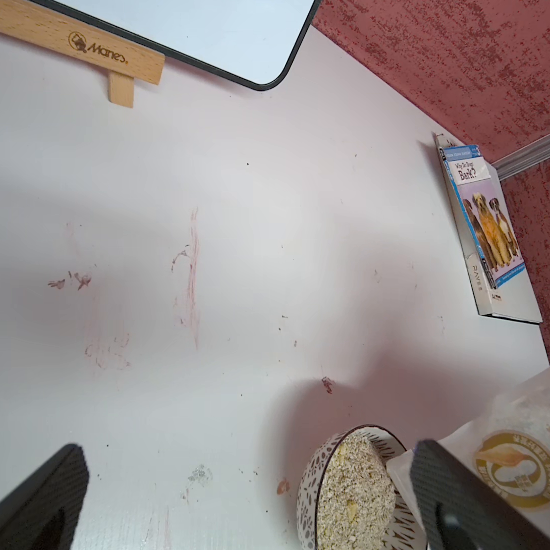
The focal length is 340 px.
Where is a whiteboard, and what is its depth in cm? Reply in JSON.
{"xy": [228, 18], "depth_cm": 26.0}
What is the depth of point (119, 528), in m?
0.202
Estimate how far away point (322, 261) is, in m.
0.365
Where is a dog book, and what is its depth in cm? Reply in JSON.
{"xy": [490, 245], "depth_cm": 56.1}
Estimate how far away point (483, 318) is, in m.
0.532
